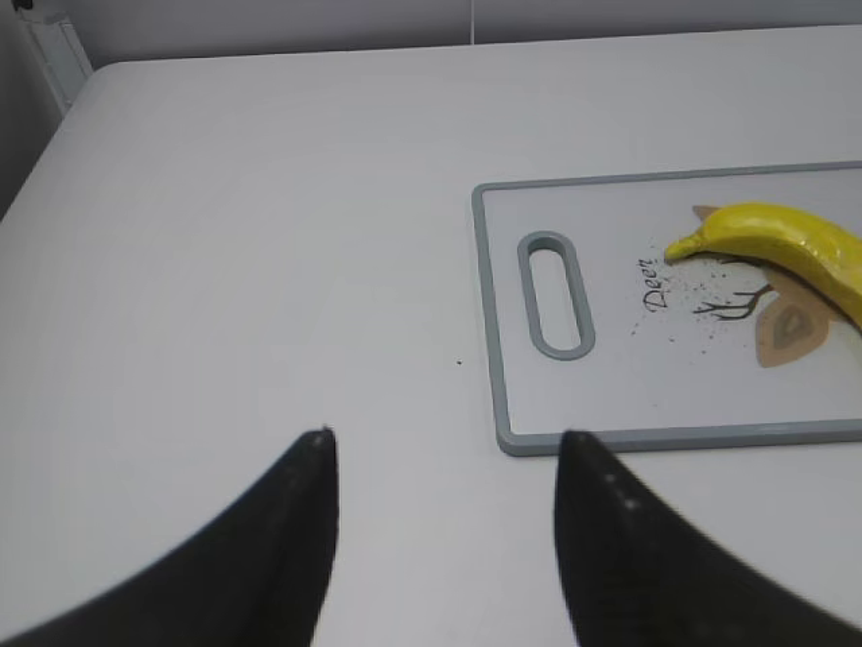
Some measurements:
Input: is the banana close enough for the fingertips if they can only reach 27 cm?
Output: no
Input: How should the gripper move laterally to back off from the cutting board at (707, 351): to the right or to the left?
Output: left
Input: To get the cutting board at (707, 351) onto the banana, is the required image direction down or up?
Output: up
